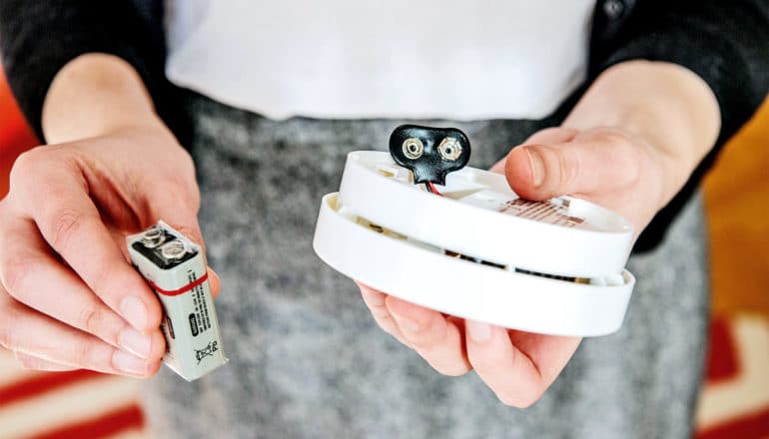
- In this photo, does the black battery connector clip lie less than 250 mm from the point the shot was taken from?
- Nope.
- closer to camera: point (66, 3) or the 9-volt battery?
- The 9-volt battery.
- How far back from the lens is the white plastic detector housing?
- 345 mm.
